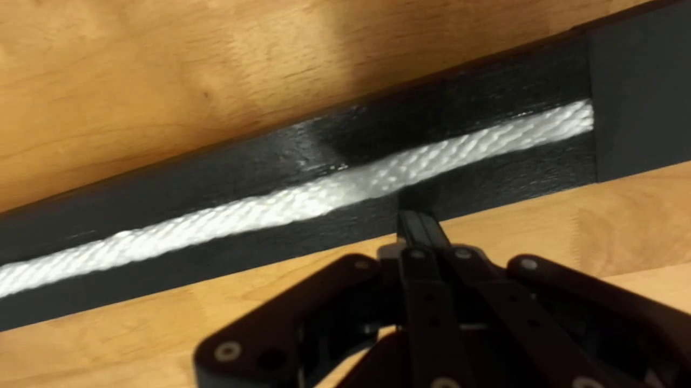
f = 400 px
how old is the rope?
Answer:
i can't tell the rope's age from a photo.
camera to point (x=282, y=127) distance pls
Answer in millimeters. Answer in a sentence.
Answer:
Point (x=282, y=127) appears at a camera distance of 177 mm.
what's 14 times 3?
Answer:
it's 42
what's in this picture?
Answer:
a white braided rope lies along a black strip on a wooden surface, with a dark robot gripper reaching in from the bottom.
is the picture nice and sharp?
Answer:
not really, it looks a bit soft and blurry, especially around the gripper.
